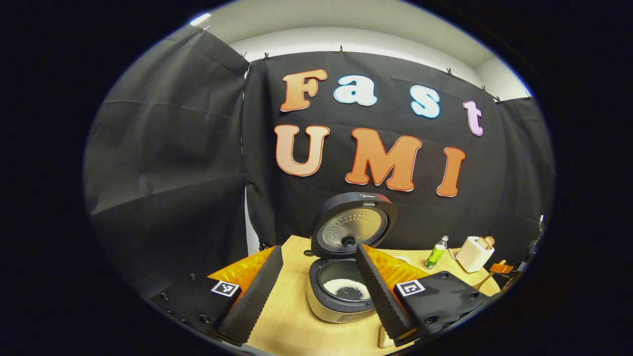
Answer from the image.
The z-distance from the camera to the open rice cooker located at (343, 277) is 43 centimeters.
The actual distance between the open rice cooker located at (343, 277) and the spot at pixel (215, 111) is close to 108 centimeters.
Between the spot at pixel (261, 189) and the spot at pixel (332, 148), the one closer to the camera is the spot at pixel (332, 148).
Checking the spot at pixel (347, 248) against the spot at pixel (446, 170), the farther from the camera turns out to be the spot at pixel (446, 170).
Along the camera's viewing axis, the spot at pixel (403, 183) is 74 centimeters out.
